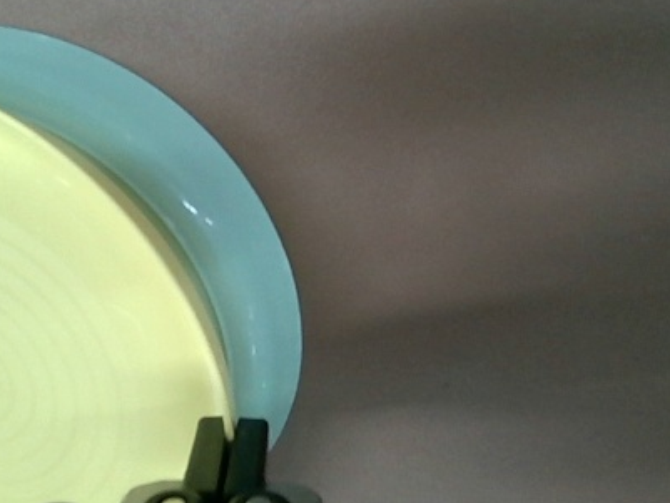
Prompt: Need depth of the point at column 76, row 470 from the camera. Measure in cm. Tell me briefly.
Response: The distance between the lens and the point at column 76, row 470 is 19.2 cm.

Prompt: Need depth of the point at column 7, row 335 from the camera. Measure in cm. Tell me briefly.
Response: The distance between the lens and the point at column 7, row 335 is 17.9 cm.

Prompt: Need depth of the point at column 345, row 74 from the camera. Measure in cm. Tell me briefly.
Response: The distance between the lens and the point at column 345, row 74 is 16.4 cm.

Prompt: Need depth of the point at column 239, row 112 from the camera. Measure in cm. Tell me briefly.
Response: The distance between the lens and the point at column 239, row 112 is 17.0 cm.

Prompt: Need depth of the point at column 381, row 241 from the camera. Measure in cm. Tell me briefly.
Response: The distance between the lens and the point at column 381, row 241 is 18.1 cm.

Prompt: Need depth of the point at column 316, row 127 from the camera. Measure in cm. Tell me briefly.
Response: The distance between the lens and the point at column 316, row 127 is 17.0 cm.

